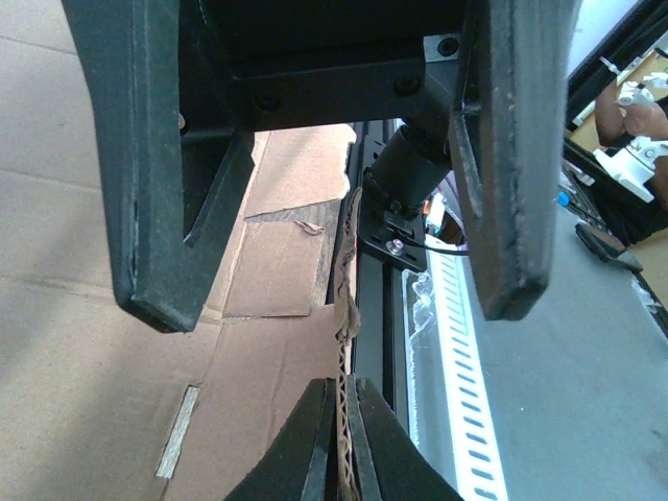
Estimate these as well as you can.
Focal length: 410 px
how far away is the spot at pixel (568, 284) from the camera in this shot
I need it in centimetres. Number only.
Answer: 50.5
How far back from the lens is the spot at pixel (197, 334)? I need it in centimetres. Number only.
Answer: 21.2
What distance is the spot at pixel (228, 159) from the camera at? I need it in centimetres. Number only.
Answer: 10.2
